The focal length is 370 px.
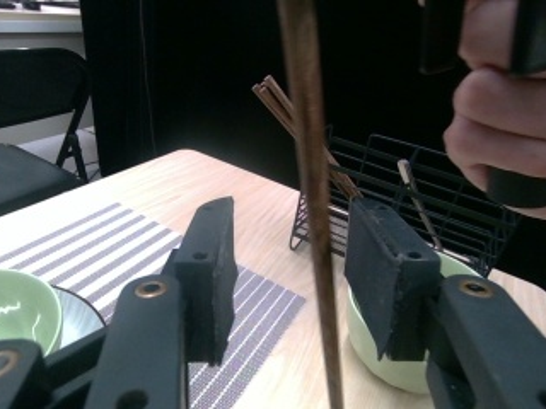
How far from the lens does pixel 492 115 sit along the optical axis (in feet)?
0.432

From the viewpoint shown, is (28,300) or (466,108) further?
(28,300)

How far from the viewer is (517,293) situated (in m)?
0.469

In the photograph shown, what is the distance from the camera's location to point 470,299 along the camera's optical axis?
67mm

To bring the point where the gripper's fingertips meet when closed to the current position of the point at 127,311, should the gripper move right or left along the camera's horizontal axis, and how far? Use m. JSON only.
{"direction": "left", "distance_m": 0.029}

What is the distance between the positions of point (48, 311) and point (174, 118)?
1335 millimetres

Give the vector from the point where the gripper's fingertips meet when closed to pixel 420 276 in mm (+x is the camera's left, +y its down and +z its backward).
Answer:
(-25, 7, 40)

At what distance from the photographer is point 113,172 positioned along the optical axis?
1.579m

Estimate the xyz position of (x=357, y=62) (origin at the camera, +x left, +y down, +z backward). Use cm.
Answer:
(-23.2, -39.4, -103.1)

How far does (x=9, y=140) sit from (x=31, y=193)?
0.753 m

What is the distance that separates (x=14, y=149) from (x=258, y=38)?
81.4cm

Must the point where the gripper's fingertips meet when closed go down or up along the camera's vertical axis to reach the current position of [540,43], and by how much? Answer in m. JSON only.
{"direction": "up", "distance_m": 0.051}

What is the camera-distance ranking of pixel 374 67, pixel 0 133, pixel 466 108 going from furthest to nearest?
pixel 0 133 > pixel 374 67 > pixel 466 108

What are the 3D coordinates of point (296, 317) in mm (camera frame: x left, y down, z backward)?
(-23, 113, -371)

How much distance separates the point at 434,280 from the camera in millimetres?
75

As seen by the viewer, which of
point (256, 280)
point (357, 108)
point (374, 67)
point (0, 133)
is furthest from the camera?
point (0, 133)

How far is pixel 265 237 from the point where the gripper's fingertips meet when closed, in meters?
0.369

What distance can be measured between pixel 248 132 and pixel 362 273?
50.94 inches

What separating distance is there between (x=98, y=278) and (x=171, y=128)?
1250mm

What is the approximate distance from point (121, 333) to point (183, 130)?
1.520 m

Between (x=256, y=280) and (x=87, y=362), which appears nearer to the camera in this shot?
(x=87, y=362)

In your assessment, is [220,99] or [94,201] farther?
[220,99]

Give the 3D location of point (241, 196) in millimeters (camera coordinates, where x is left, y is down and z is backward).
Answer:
(48, -12, -562)

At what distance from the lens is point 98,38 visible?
4.119ft

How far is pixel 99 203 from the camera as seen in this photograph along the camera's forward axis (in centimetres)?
48.3

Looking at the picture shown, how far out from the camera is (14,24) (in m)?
1.265

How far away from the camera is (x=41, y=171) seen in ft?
3.174
